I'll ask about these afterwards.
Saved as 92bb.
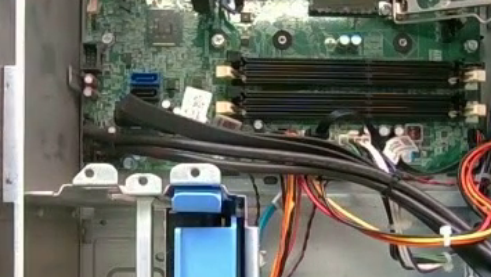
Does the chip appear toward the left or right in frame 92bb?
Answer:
left
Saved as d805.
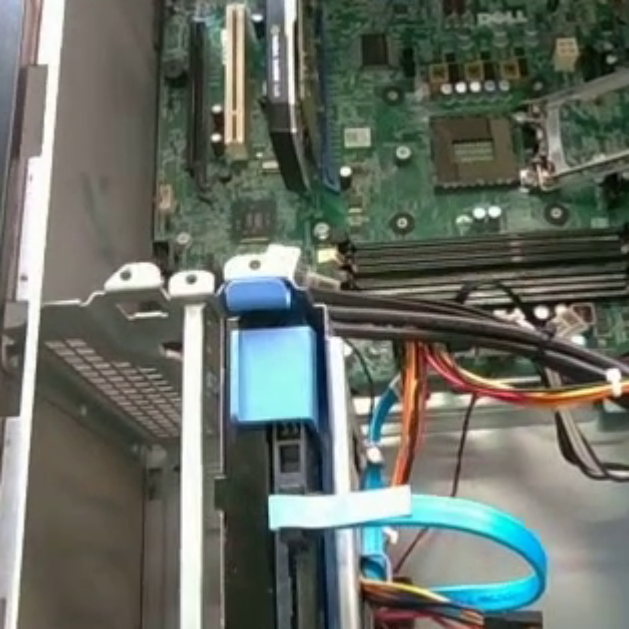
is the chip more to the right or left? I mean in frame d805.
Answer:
right
